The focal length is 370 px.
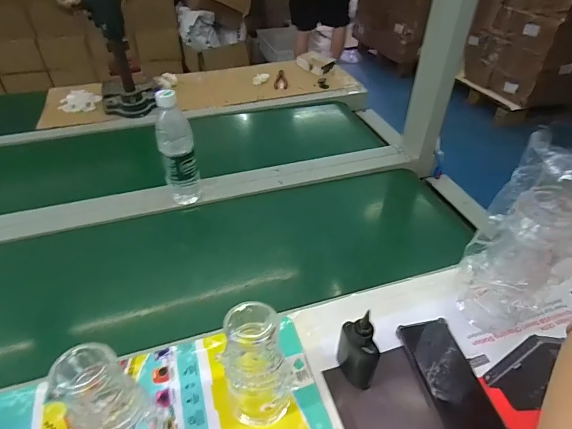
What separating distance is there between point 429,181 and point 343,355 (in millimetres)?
608

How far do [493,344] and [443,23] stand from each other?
23.40 inches

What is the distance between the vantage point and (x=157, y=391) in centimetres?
48.1

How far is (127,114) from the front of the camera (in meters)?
1.090

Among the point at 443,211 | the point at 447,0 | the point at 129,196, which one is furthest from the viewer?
the point at 443,211

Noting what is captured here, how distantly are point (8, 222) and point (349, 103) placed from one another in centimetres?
96.7

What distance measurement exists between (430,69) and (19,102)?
45.19 inches

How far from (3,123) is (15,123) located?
0.100 feet

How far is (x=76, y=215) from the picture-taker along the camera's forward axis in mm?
796

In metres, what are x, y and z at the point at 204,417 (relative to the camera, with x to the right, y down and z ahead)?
(-0.102, 0.252, 0.462)

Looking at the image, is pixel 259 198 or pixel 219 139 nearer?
pixel 259 198

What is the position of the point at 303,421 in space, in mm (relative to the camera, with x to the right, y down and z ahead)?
(21, 257, 460)

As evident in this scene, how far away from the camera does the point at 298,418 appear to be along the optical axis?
0.465m

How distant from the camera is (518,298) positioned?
503mm

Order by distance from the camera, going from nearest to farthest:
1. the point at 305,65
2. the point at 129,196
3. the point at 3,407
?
the point at 3,407, the point at 129,196, the point at 305,65

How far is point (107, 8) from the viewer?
0.894 m

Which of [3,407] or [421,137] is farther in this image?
[421,137]

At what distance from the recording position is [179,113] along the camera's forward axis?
0.660 metres

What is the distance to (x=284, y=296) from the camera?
3.166 ft

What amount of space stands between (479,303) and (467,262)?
2.90 inches

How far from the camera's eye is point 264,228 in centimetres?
95.7

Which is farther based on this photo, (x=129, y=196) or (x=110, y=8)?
(x=110, y=8)

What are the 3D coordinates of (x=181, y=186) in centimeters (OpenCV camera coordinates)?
(-20.6, -5.5, 73.3)
